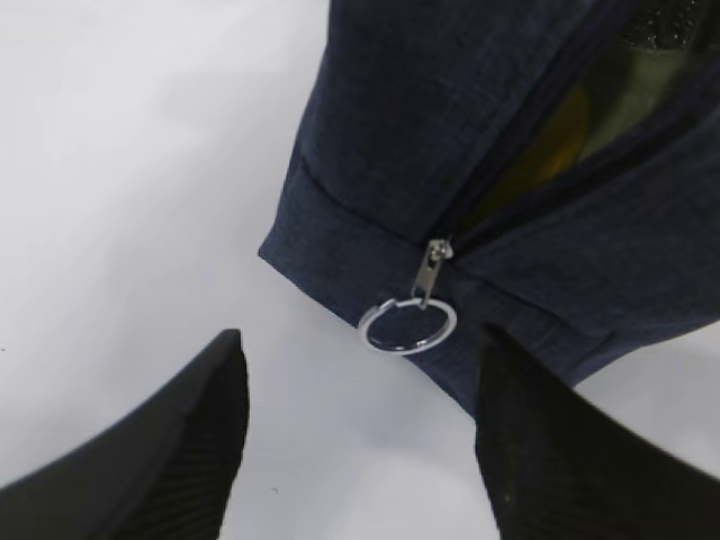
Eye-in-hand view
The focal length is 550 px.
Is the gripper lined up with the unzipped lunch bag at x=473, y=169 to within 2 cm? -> No.
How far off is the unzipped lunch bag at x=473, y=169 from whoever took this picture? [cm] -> 12.8 cm.
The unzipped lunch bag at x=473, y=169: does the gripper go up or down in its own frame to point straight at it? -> Up.
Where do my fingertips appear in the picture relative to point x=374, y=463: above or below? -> Above.
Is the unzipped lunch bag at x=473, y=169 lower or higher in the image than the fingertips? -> Higher.
